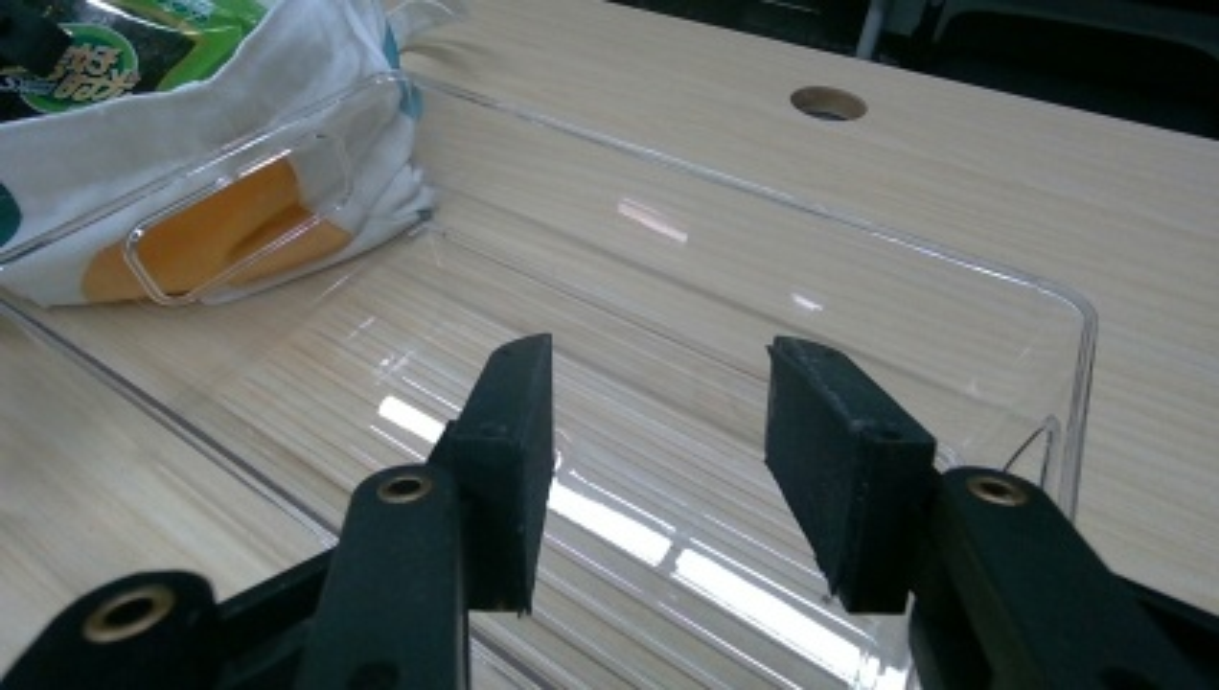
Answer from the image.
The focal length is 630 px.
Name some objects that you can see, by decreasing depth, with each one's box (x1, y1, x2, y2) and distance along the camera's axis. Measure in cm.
1. clear plastic tray: [12, 83, 1095, 687], 28.3 cm
2. white fabric bag: [0, 0, 434, 305], 23.7 cm

